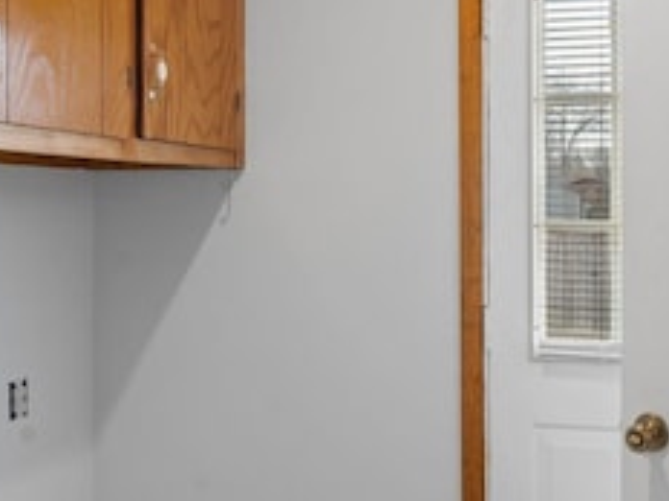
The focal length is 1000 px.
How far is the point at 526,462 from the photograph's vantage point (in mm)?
2375

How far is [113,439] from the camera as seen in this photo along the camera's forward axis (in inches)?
110

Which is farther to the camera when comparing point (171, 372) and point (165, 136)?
point (171, 372)

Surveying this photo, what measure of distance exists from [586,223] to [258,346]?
89 cm

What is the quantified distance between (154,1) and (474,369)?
109 cm

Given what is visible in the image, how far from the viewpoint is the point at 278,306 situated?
259cm

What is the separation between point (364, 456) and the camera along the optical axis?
250cm

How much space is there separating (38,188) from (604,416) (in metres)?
1.47

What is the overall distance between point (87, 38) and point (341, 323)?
903 millimetres

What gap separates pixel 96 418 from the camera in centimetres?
282

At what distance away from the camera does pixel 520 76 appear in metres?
2.33

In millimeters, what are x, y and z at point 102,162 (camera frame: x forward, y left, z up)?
(2346, 500, 198)

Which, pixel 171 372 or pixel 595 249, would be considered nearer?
pixel 595 249

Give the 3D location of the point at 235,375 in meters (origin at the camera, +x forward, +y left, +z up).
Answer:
(2.64, 0.24, -0.32)

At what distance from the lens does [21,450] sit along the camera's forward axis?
2574 millimetres

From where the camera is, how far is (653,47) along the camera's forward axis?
1616 millimetres

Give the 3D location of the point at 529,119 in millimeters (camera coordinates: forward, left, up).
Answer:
(2333, -463, 312)

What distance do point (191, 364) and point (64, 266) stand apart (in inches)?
15.8

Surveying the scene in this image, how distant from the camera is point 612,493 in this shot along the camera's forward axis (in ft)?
7.52

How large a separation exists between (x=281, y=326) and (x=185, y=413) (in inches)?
13.9
